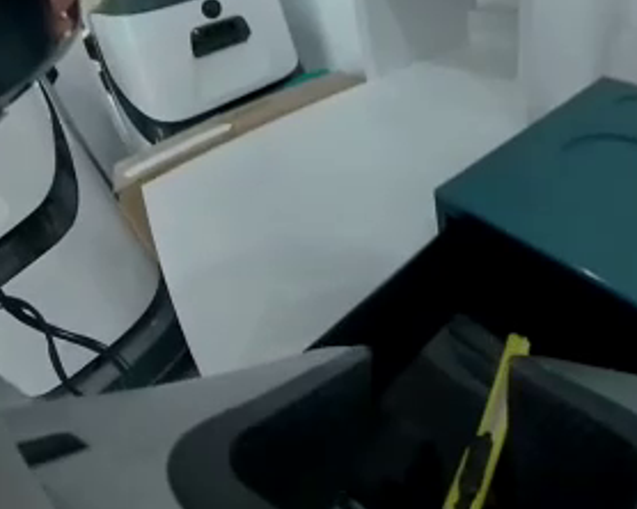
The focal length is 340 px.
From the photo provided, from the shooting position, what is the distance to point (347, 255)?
0.871 feet

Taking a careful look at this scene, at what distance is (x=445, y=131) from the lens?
1.102ft

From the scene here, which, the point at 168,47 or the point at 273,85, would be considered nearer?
the point at 168,47

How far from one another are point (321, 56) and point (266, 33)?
0.225m

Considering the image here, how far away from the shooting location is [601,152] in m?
0.150

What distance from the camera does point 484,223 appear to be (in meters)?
0.152

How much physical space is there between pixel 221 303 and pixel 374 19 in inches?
16.36

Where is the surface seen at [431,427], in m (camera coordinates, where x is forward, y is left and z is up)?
(0.172, -0.053, -0.092)

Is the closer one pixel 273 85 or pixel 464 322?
pixel 464 322

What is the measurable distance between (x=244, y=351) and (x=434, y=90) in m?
0.383

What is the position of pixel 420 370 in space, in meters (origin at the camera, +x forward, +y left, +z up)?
(0.197, -0.055, -0.069)

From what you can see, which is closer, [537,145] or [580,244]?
[580,244]

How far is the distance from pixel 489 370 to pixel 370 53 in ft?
1.490

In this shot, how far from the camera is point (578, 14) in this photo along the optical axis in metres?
0.240

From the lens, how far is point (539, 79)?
260 mm

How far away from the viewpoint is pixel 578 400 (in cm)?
6.0

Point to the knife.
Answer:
(489, 427)

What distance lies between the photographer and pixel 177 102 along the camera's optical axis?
3.124 ft
